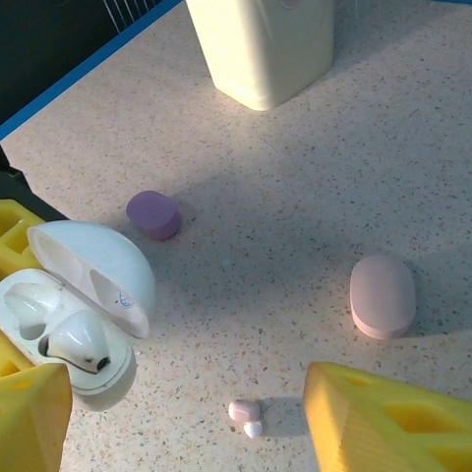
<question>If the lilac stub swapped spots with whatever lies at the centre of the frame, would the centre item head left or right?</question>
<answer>left</answer>
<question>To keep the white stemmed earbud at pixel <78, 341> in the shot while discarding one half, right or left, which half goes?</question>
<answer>right</answer>
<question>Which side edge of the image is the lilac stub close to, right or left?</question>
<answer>left</answer>
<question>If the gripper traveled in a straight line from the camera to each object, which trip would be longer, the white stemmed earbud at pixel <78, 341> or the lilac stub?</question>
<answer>the lilac stub</answer>
